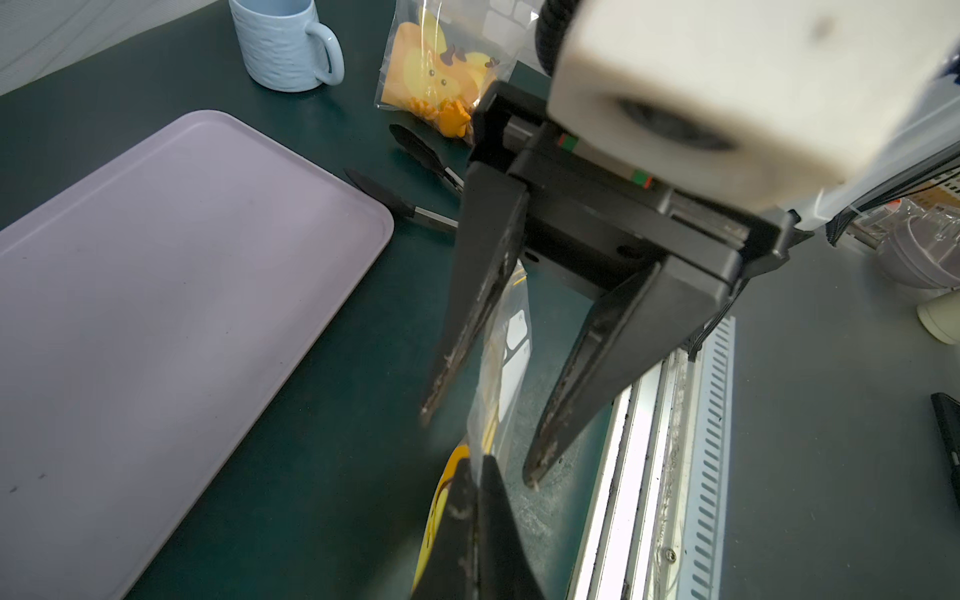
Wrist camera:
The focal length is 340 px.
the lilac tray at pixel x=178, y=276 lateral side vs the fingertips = left
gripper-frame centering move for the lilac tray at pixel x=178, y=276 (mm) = left by 276, then down by 43
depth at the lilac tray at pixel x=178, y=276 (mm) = 313
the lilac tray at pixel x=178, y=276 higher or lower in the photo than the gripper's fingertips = higher
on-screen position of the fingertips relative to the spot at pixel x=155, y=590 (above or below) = above
